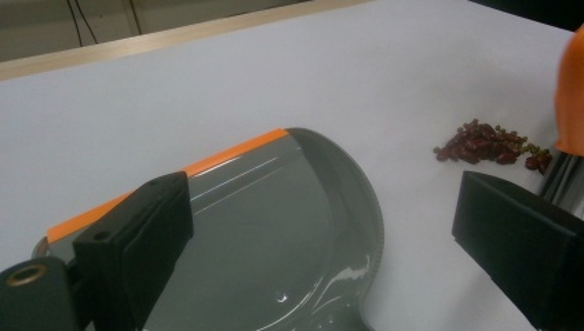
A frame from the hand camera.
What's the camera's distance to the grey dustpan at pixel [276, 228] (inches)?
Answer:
7.6 in.
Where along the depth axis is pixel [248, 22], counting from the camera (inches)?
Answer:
18.9 in.
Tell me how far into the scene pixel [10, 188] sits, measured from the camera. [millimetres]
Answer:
203 mm.
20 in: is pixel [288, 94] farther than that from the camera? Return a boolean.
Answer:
False
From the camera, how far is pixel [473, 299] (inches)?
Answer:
6.6 in.
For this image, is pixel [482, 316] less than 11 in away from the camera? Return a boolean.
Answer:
True
